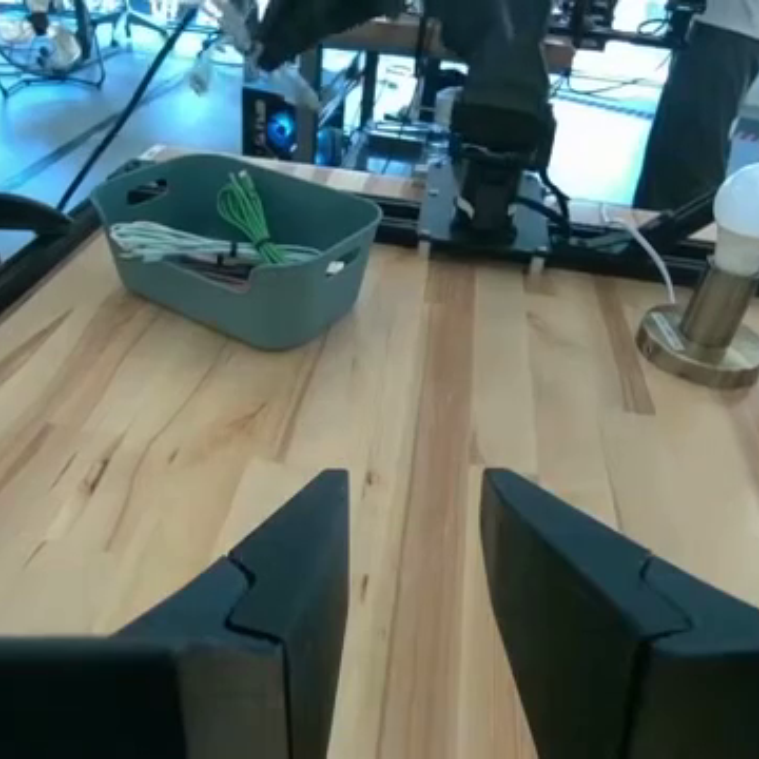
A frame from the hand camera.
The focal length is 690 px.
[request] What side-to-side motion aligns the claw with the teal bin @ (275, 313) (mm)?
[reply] 69 to the left
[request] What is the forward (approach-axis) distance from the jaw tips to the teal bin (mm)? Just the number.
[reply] 371
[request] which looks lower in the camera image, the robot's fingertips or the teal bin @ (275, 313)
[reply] the robot's fingertips
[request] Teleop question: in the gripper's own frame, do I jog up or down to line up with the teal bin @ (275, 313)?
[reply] down
